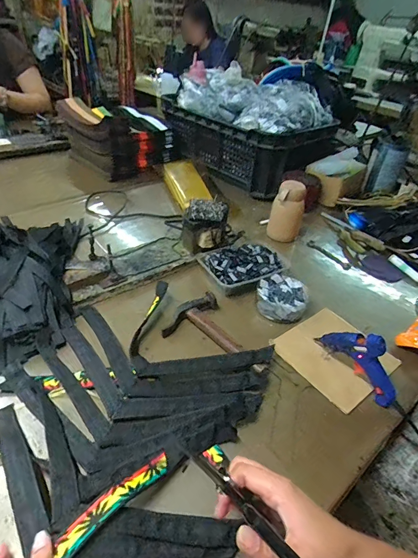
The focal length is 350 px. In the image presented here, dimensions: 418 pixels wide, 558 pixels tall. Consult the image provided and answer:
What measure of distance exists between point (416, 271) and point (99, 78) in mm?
2158

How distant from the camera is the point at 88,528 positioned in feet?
1.078

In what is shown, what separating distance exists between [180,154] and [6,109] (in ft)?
2.971

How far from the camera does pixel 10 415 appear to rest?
44.1 cm

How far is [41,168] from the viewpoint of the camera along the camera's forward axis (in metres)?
1.277

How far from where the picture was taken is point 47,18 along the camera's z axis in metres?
2.197

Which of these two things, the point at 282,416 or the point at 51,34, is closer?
the point at 282,416

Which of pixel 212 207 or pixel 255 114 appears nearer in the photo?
pixel 212 207

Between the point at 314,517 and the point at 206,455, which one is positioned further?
the point at 206,455

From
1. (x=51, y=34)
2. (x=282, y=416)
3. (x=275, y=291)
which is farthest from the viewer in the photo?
(x=51, y=34)

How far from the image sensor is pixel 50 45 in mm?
2296

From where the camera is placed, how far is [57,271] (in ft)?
1.974

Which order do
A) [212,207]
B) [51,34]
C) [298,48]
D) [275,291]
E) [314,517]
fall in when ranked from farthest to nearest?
[51,34] → [298,48] → [212,207] → [275,291] → [314,517]

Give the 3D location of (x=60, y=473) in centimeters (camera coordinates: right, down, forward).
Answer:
(-16.0, 21.0, 37.5)

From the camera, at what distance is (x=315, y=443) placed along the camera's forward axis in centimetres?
45.9

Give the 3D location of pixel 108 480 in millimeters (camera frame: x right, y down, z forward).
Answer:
(-113, 226, 389)

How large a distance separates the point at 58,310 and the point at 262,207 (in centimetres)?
66.0

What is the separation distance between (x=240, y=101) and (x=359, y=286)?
70.8cm

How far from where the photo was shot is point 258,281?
2.203ft

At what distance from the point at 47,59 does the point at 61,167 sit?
1.597 m

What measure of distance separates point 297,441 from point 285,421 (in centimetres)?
3.1

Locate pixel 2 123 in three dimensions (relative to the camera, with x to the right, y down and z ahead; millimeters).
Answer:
(-852, -641, 1465)

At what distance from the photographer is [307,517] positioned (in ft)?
0.903
